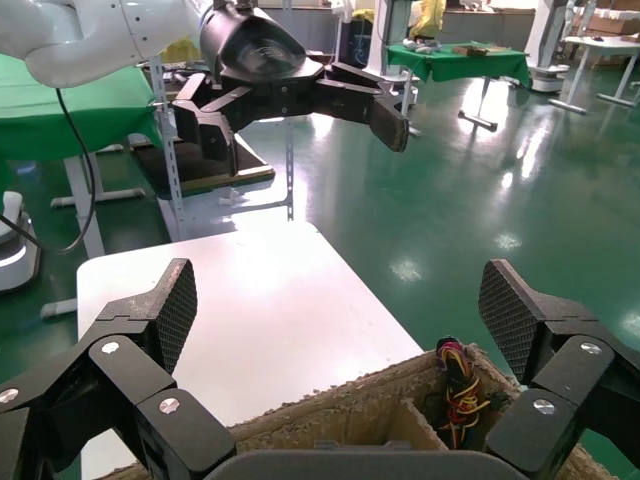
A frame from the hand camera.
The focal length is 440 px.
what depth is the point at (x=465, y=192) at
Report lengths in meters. Roughly 2.684 meters from the viewpoint.
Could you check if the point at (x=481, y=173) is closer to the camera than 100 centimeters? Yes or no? No.
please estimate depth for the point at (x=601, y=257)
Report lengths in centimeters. 213.0 centimeters or so.
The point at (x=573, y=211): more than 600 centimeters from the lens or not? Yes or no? No.
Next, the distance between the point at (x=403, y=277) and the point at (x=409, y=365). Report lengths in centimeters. About 156.4 centimeters, straight-line.
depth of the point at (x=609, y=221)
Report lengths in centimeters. The point at (x=609, y=221) sits about 241.9 centimeters away.
